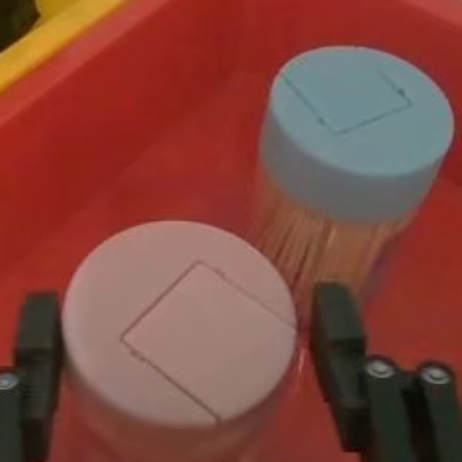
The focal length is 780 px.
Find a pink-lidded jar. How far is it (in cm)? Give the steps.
Position in the image: (179, 329)
Edge pixels: (67, 360), (295, 339)
Apparent size = √((295 − 67)² + (360 − 339)²) = 229 px
Physical size ≈ 4.9 cm
Distance = focal length × physical size ÷ apparent size = 780 × 4.9 ÷ 229 = 16.7 cm
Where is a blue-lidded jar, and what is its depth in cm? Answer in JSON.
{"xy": [359, 130], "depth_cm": 20.3}
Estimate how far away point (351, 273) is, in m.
0.227
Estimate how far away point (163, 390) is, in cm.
15.1
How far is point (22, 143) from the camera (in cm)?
23.0
